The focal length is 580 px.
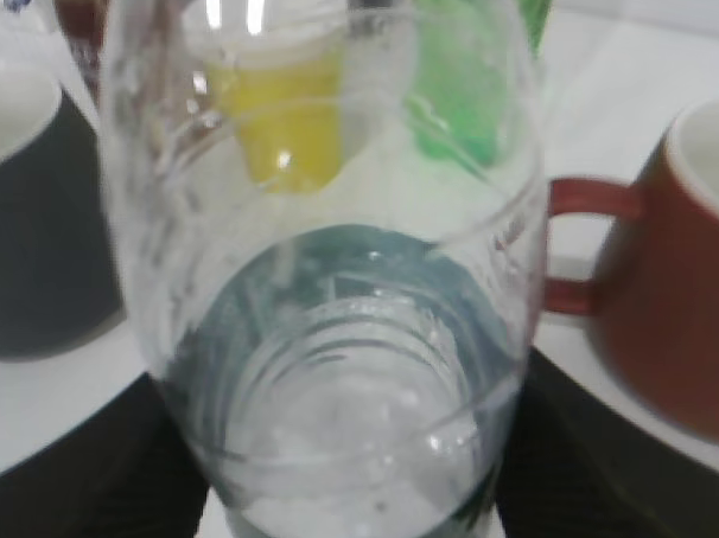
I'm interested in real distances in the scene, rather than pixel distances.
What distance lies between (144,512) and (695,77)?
0.408 metres

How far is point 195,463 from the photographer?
102 mm

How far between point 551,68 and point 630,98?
60 mm

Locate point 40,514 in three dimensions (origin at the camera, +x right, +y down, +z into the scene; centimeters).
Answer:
(-3.3, 2.6, 6.2)

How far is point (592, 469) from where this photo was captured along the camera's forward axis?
0.072 metres

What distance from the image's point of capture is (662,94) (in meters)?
0.361

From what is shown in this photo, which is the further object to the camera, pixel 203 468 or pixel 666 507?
pixel 203 468

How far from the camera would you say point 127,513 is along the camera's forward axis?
0.073 metres

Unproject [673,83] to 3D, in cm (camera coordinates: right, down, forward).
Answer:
(19.8, -11.7, 36.7)

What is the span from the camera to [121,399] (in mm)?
89

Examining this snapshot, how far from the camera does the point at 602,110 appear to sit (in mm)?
356

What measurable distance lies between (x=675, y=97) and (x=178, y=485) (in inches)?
14.65

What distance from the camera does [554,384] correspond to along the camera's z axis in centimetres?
9.4

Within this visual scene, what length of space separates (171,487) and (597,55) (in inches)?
15.87

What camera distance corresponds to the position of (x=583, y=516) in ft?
0.242

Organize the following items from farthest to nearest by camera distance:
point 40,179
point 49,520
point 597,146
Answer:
point 597,146 > point 40,179 > point 49,520

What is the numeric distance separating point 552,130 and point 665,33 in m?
0.140

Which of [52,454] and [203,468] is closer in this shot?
[52,454]

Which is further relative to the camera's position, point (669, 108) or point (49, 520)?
point (669, 108)

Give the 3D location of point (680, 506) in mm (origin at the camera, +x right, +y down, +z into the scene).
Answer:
(34, 25, 63)

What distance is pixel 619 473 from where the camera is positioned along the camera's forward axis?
7.1 cm

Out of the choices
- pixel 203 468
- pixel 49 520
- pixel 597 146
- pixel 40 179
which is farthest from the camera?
pixel 597 146
